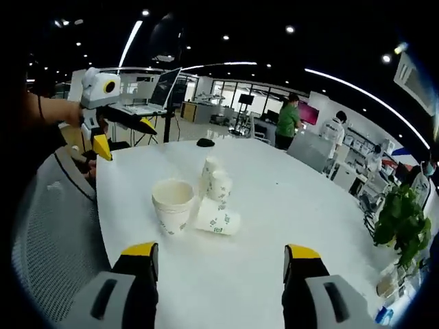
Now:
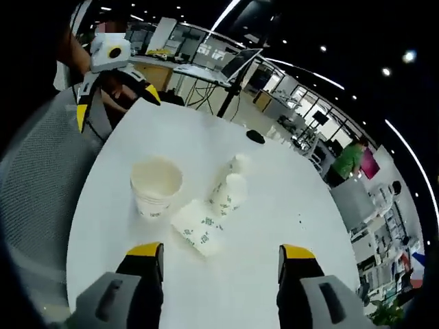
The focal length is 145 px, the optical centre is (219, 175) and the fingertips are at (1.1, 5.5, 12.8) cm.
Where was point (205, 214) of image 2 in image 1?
[216, 204]
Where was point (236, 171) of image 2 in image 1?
[213, 170]
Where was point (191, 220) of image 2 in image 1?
[210, 213]
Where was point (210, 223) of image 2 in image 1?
[224, 208]
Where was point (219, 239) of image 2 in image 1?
[236, 214]
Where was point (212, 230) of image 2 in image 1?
[228, 211]
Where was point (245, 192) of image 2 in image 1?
[230, 177]
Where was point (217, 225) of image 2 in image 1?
[228, 207]
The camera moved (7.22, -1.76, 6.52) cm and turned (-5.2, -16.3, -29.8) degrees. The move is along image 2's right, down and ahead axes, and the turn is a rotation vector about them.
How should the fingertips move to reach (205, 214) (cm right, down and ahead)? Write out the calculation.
Match in image 1: (216, 204)
Lens distortion: small
Without the rotation = (216, 204) rotated by (5.2, 16.3, 29.8) degrees = (245, 197)
Shift in x = 245 - 205 = 40 px
Pixels from centre = 245 - 219 = 26 px
Depth = (focal length · move right - pixels from centre · move ahead) / shift = (145 · 7.22 - 26 · 6.52) / 40 = (1046.9 - 169.52) / 40 = 877.38 / 40 = 21.9 cm
Right of the camera = (x - centre x) · depth / focal length = (205 - 219) · 21.9 / 145 = -2.1 cm
Down from the camera = (y - centre y) · depth / focal length = (214 - 175) · 21.9 / 145 = 5.9 cm
Offset = (right, down, depth) - fingertips = (-2.1, 5.9, 21.9) - (1.1, 5.5, 12.8) = (-3.2, 0.4, 9.1) cm
Would closing now pinch that exact spot? no
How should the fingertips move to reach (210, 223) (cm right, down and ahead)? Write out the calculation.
Match in image 1: (224, 208)
Lens distortion: small
Without the rotation = (224, 208) rotated by (5.2, 16.3, 29.8) degrees = (250, 205)
Shift in x = 250 - 210 = 40 px
Pixels from centre = 250 - 219 = 31 px
Depth = (focal length · move right - pixels from centre · move ahead) / shift = (145 · 7.22 - 31 · 6.52) / 40 = (1046.9 - 202.12) / 40 = 844.78 / 40 = 21.1 cm
Right of the camera ≈ -1.3 cm
Down from the camera ≈ 7.3 cm
Offset = (right, down, depth) - fingertips = (-1.3, 7.3, 21.1) - (1.1, 5.5, 12.8) = (-2.4, 1.8, 8.3) cm
Would closing now pinch that exact spot? no
